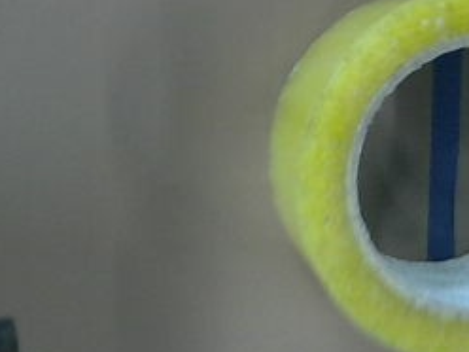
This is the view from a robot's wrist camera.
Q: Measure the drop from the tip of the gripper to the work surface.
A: 5.3 inches
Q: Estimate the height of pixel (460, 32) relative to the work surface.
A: 1.9 inches
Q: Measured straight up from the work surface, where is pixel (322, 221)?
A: 1.9 inches
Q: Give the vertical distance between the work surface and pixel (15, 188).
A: 0.0 inches
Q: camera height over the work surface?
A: 11.3 inches
